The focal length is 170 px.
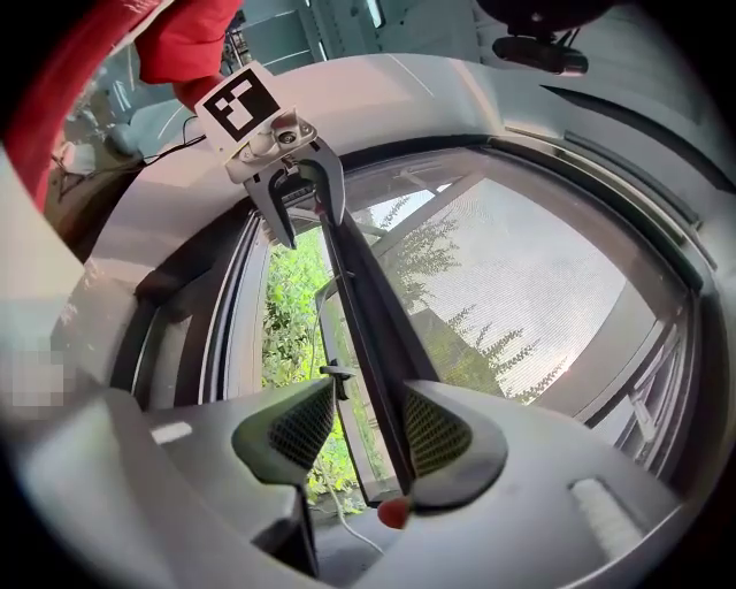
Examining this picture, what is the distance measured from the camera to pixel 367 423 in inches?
15.46

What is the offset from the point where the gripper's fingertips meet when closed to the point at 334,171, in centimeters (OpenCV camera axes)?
(-3.0, -19.4, 6.6)

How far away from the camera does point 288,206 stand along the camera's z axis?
38.3cm

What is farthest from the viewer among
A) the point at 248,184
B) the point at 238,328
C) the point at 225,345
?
the point at 238,328

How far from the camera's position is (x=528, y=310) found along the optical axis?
11.45 inches

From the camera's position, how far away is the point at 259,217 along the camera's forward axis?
0.39 meters

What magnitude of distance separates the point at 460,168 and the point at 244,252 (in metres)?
0.64

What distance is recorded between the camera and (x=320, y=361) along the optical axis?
0.66 m

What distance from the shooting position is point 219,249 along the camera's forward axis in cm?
41.8

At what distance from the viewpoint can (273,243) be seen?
1.626 ft

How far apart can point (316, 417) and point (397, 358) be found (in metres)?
0.06

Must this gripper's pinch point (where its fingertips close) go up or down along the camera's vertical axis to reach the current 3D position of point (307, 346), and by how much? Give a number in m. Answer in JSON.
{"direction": "down", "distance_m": 0.147}

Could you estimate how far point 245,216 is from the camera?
382mm

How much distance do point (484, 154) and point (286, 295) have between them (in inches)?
34.93

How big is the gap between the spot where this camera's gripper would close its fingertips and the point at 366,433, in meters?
0.41

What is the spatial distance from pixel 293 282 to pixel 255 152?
0.67 metres

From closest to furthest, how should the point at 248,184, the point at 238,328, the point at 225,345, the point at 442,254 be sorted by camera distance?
1. the point at 248,184
2. the point at 225,345
3. the point at 238,328
4. the point at 442,254

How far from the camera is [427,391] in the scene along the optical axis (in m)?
0.07

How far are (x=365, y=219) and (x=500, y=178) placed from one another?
1.519 ft

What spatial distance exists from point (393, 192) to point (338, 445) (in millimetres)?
814

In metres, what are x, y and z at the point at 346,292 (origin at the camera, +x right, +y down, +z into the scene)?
(-0.015, -0.002, 0.130)

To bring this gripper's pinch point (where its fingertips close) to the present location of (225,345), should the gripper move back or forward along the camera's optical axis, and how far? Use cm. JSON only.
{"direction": "forward", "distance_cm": 6.5}

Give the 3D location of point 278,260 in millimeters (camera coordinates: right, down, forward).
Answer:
(-365, -147, 674)

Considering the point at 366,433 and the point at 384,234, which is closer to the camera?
the point at 366,433

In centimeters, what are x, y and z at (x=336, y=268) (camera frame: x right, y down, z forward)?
(-2.6, -2.3, 14.6)

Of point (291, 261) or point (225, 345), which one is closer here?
point (225, 345)

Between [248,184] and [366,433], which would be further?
[366,433]
